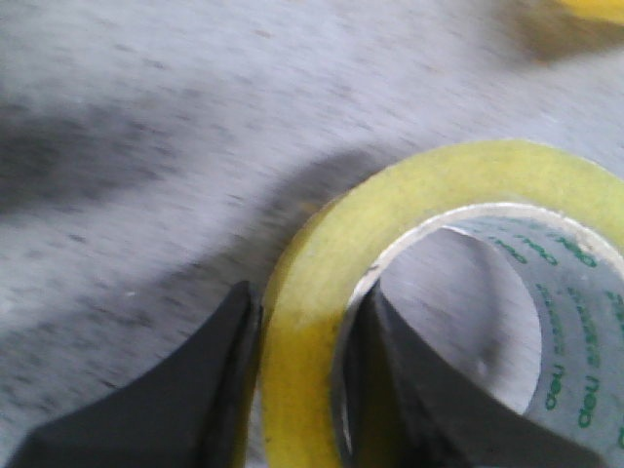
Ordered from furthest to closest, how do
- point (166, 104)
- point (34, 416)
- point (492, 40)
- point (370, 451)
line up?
point (492, 40), point (166, 104), point (34, 416), point (370, 451)

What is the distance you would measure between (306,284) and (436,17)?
14.7cm

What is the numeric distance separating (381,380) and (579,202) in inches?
2.49

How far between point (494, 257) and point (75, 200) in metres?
0.16

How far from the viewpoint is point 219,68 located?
16.2cm

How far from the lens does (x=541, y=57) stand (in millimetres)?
226

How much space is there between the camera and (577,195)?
11.0cm

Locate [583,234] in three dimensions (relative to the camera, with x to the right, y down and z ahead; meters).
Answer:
(0.063, 0.005, 0.111)

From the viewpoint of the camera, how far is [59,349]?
134mm

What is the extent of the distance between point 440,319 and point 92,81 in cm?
14.6

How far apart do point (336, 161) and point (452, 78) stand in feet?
0.22

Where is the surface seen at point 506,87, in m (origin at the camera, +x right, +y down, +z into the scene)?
(0.086, -0.056, 0.215)

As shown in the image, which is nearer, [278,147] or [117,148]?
[117,148]

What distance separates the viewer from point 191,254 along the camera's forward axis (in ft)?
0.50

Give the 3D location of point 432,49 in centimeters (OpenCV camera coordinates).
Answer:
(5.0, -6.8, 20.0)

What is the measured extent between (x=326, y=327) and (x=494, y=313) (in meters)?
0.11

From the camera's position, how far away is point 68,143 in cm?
14.1

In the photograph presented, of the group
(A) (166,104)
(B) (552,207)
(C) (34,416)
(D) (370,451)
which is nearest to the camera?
(D) (370,451)

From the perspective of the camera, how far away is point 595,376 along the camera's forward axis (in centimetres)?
13.3

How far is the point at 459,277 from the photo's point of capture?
0.628 feet

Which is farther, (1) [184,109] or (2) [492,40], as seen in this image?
(2) [492,40]

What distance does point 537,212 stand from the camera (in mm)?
110

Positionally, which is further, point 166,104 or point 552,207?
point 166,104
